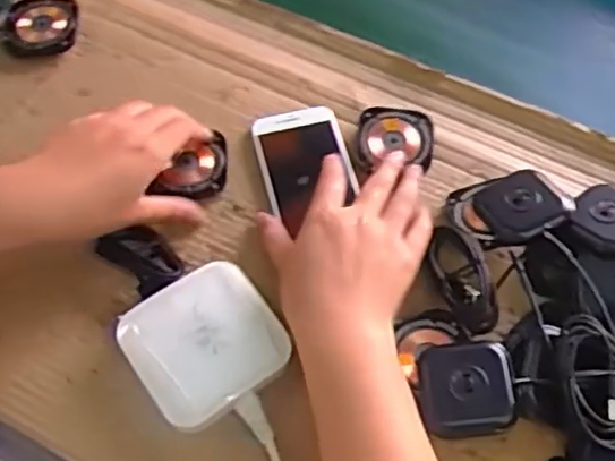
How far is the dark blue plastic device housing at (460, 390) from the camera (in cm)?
46.7
